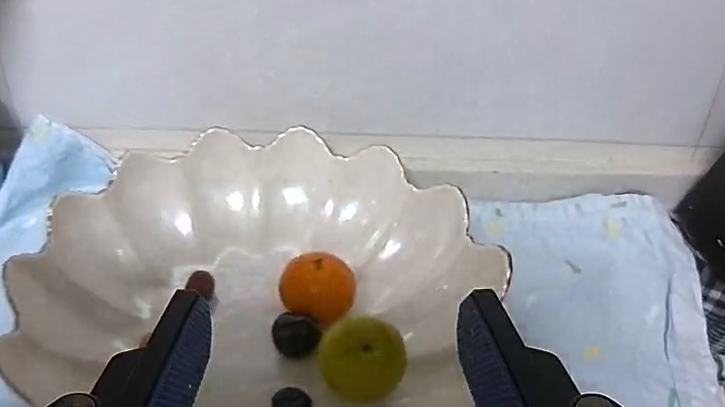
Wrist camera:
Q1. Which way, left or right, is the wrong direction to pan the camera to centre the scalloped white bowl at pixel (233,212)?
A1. right

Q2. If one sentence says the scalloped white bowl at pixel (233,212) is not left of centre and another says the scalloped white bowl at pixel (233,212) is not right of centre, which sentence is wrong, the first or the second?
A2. the first

